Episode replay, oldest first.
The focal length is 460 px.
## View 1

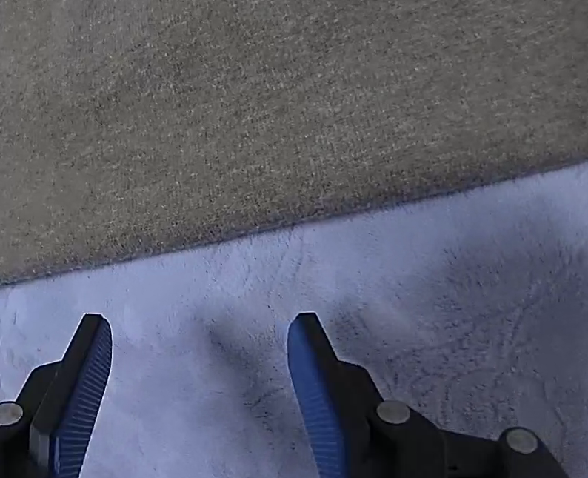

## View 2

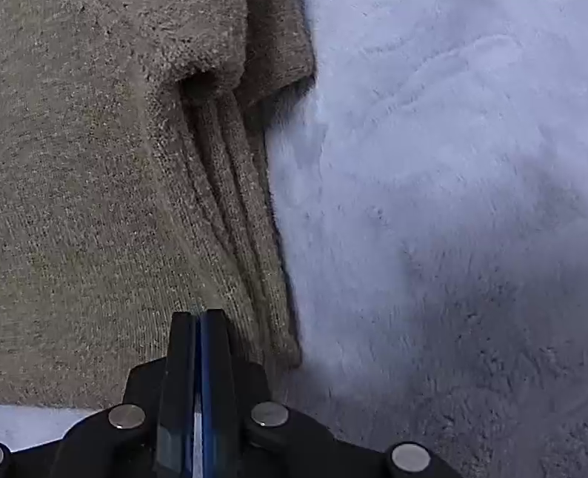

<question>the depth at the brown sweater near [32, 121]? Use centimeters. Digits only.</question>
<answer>12</answer>
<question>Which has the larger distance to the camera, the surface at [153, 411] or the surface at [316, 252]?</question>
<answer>surface at [316, 252]</answer>
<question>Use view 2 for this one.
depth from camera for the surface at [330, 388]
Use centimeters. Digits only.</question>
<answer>12</answer>
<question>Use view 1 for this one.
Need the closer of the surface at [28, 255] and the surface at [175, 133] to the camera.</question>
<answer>surface at [175, 133]</answer>
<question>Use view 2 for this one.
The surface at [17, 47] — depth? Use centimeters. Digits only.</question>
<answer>12</answer>
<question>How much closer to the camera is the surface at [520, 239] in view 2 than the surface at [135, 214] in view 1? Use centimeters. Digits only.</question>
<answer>6</answer>
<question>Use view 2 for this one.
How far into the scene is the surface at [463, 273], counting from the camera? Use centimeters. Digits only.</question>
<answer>11</answer>
